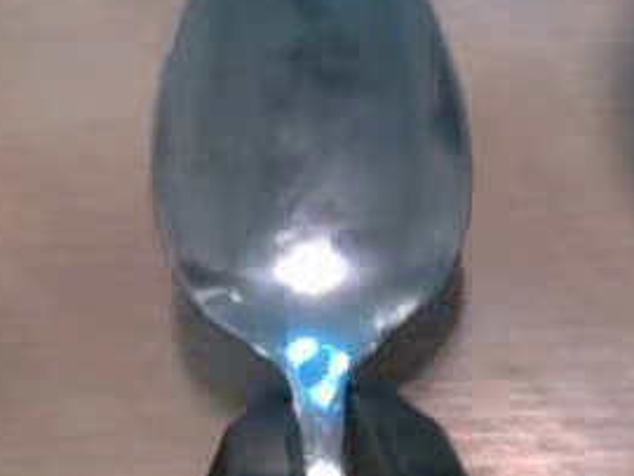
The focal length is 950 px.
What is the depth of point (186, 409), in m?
0.114
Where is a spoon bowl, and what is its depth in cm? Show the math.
Pixel: (318, 120)
Endpoints: (153, 124), (466, 124)
Apparent span = 466 - 153 = 313 px
Real span: about 3.8 cm
Distance from the camera = focal length * real span / apparent span = 950 * 3.8 / 313 = 11.5 cm
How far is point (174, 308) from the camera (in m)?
0.123
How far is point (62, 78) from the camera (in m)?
0.153
